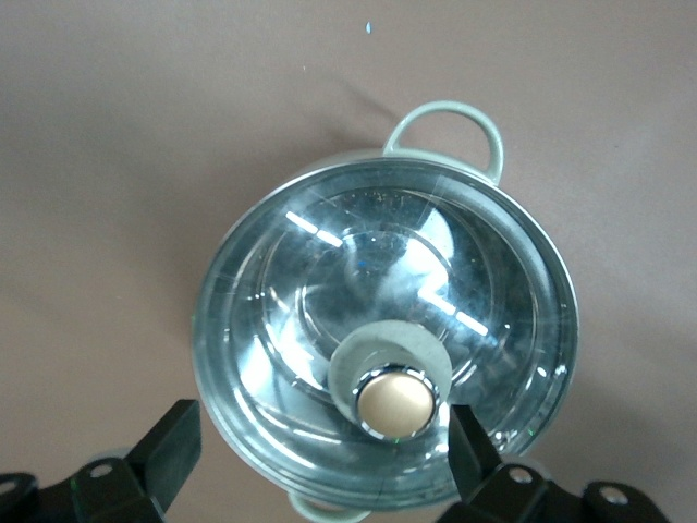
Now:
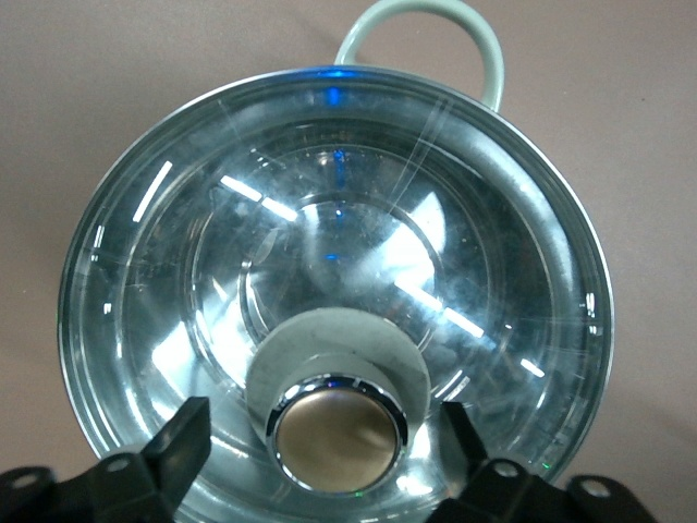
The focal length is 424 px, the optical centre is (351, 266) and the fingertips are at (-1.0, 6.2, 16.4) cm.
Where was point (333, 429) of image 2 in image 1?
[393, 398]
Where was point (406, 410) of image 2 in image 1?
[438, 385]
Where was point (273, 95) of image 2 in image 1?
[346, 172]
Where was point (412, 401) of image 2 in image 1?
[440, 380]
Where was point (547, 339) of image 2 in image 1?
[535, 335]
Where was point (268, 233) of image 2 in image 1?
[320, 255]
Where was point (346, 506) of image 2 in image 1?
[394, 462]
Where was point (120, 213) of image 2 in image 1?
[235, 250]
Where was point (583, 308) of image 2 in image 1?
[558, 316]
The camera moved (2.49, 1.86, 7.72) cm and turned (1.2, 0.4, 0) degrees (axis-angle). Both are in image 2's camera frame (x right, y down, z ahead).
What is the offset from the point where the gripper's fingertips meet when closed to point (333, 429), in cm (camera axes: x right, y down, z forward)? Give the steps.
Match in image 1: (393, 398)
Lens distortion: small
With the camera's turn undone = (393, 398) rotated by (-1.2, -0.4, 0) degrees = (390, 408)
Disparity in x = 390 - 333 = 57 px
Pixels from centre = 390 - 351 = 39 px
Depth = (focal length * move right - pixels from centre * move ahead) / disparity = (424 * 2.49 - 39 * 7.72) / 57 = (1055.76 - 301.08) / 57 = 754.68 / 57 = 13.2 cm
Right of the camera = (x - centre x) * depth / focal length = (333 - 351) * 13.2 / 424 = -0.6 cm
Down from the camera = (y - centre y) * depth / focal length = (429 - 266) * 13.2 / 424 = 5.1 cm
From the fingertips = (right, down, depth) - fingertips = (-0.6, 5.1, 13.2) - (-1.0, 6.2, 16.4) = (0.4, -1.1, -3.2) cm
Would closing now pinch that exact spot? maybe
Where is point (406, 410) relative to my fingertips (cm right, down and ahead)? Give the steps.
Match in image 1: (438, 385)
Lens distortion: small
With the camera's turn undone = (438, 385) rotated by (-1.2, -0.4, 0) degrees = (435, 394)
Disparity in x = 435 - 406 = 29 px
Pixels from centre = 435 - 351 = 84 px
Depth = (focal length * move right - pixels from centre * move ahead) / disparity = (424 * 2.49 - 84 * 7.72) / 29 = (1055.76 - 648.48) / 29 = 407.28 / 29 = 14.0 cm
Right of the camera = (x - centre x) * depth / focal length = (406 - 351) * 14.0 / 424 = 1.8 cm
Down from the camera = (y - centre y) * depth / focal length = (410 - 266) * 14.0 / 424 = 4.8 cm
From the fingertips = (right, down, depth) - fingertips = (1.8, 4.8, 14.0) - (-1.0, 6.2, 16.4) = (2.8, -1.4, -2.4) cm
Would closing now pinch that exact spot? maybe
